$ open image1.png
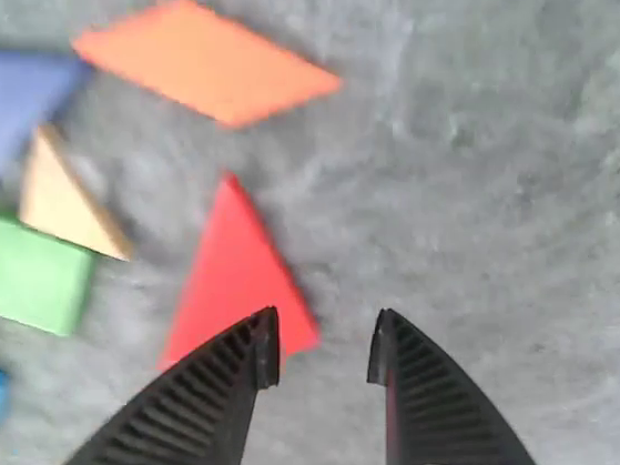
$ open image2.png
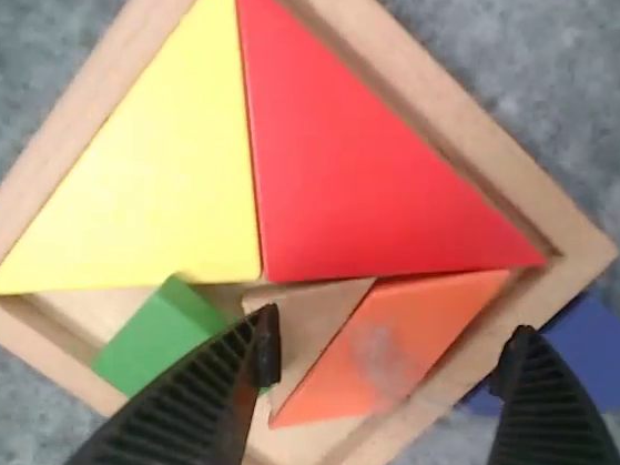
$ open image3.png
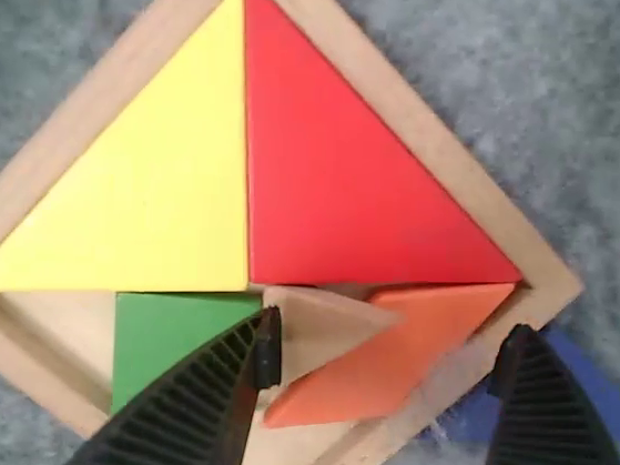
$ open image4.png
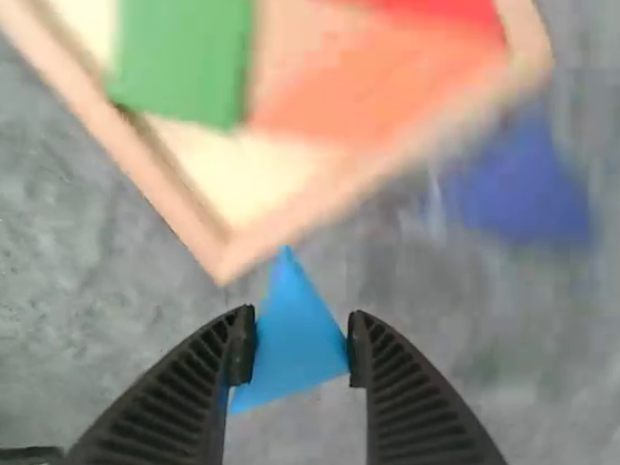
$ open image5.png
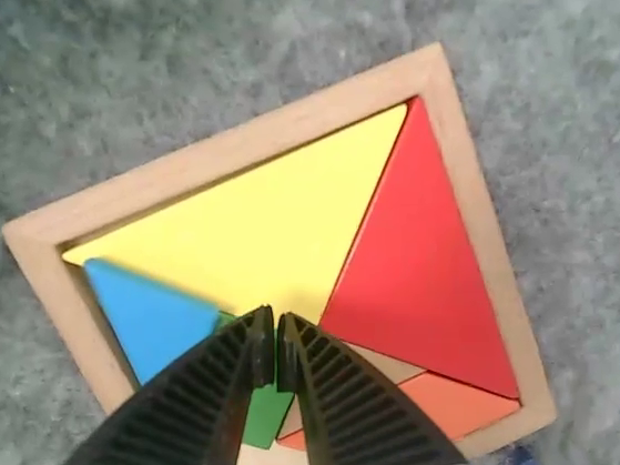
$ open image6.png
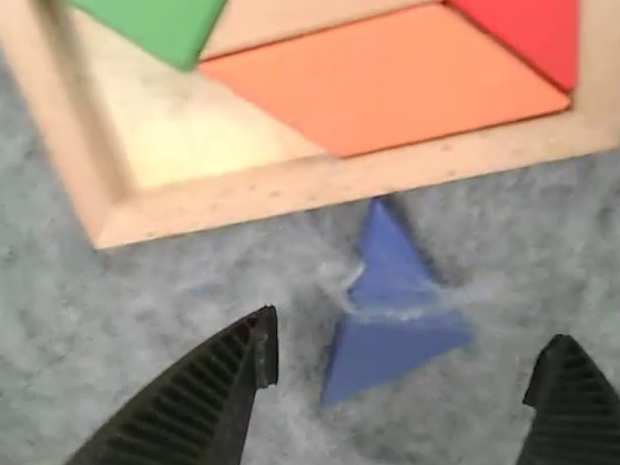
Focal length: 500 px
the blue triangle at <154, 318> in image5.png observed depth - 12.7 centimetres.
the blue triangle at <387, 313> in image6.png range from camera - 13.3 centimetres.
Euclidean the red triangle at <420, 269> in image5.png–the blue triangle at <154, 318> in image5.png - 7.3 centimetres.
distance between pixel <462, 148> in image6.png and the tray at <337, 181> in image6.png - 2.8 centimetres.
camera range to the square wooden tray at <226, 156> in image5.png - 12.9 centimetres.
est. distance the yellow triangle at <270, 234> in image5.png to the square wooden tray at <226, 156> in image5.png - 2.3 centimetres.
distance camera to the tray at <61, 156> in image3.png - 11.6 centimetres.
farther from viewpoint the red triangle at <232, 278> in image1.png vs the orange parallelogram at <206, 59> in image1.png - The red triangle.
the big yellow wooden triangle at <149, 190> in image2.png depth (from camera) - 11.6 centimetres.
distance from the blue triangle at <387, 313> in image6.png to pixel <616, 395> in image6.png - 5.5 centimetres.
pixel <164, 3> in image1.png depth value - 14.8 centimetres.
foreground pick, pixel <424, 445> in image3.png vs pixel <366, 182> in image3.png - Pixel <366, 182> in image3.png.
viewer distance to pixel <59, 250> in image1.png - 16.8 centimetres.
